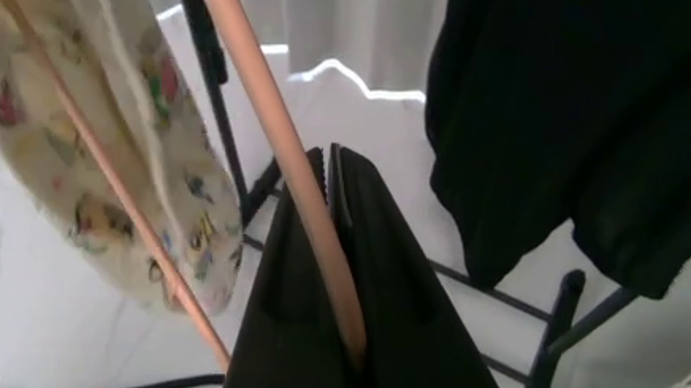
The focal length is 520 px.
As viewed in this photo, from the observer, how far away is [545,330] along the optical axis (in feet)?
3.63

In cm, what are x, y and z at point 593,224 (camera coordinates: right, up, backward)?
(19.7, -2.4, -43.5)

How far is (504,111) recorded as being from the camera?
569 mm

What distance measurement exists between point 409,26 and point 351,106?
0.869ft

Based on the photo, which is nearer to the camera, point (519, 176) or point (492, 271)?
point (519, 176)

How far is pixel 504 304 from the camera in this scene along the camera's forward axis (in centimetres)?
113.8

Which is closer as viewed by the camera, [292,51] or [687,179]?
[687,179]

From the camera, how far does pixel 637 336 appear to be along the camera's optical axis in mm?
1114

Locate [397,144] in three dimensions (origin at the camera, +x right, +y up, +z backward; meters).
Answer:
(0.128, 0.129, -1.345)

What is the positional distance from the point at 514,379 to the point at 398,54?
88.1 centimetres

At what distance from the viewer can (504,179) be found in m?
0.59

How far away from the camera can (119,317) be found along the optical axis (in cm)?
108.8

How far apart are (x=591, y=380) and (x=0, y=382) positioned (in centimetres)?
120.0

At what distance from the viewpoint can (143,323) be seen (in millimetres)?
1085

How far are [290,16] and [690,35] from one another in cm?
123.2

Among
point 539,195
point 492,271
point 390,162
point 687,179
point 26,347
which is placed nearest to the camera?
point 687,179

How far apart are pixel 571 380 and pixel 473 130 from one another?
658mm

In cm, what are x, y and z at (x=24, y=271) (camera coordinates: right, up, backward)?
(-75.5, -18.4, -112.6)

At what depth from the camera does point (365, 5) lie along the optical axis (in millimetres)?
1383

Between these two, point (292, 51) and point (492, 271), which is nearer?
point (492, 271)

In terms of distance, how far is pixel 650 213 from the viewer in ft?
1.26

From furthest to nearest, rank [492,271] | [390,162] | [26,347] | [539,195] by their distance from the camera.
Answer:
[390,162] > [26,347] > [492,271] > [539,195]

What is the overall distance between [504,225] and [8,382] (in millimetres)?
1026
